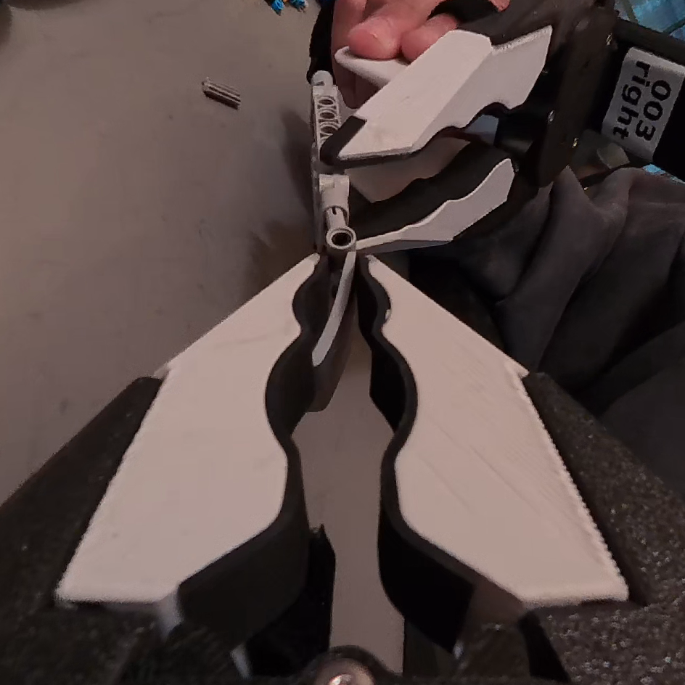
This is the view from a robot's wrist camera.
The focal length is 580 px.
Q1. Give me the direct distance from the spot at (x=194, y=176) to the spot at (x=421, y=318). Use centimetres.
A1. 15.8 centimetres

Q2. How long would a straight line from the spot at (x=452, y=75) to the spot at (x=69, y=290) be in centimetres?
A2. 12.5 centimetres

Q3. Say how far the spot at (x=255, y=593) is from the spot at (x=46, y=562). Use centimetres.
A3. 2.4 centimetres

